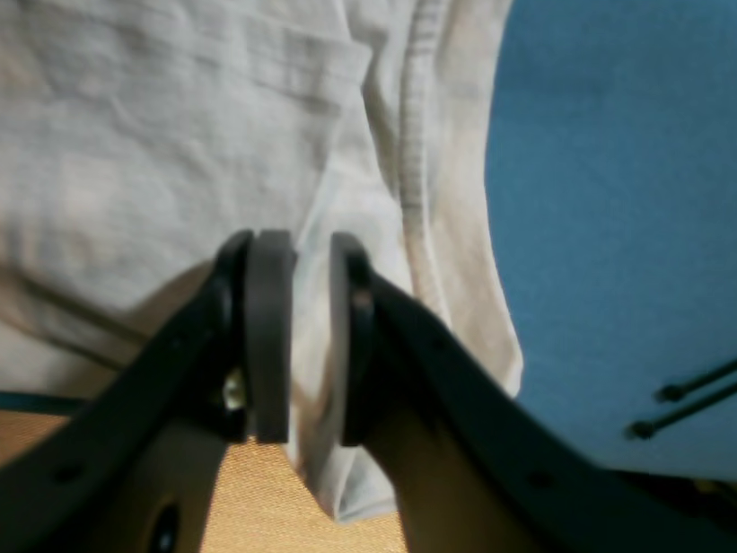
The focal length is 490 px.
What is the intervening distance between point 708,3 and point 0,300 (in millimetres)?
247

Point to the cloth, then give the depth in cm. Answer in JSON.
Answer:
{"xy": [26, 150], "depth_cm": 13.6}

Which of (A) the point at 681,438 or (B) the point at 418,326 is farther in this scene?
(A) the point at 681,438

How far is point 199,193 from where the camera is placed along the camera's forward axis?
0.13 metres

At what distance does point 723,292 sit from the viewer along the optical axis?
0.600 ft

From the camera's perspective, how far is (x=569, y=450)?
64 millimetres

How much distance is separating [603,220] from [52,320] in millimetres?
188

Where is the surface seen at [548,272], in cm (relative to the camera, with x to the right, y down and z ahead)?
(6.0, -0.1, 17.5)

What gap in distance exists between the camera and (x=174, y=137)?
0.13 metres

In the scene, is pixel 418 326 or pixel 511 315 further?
pixel 511 315

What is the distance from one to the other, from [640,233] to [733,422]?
7.9 centimetres

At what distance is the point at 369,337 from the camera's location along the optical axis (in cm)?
9.0

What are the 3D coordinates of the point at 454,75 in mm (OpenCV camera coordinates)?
(26, -62, 160)

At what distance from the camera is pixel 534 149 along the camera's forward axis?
16.9cm

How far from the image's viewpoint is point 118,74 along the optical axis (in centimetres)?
12.7

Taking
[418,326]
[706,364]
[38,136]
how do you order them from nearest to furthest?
[418,326] → [38,136] → [706,364]

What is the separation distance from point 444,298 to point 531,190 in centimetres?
4.5

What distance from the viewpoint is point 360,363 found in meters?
0.09
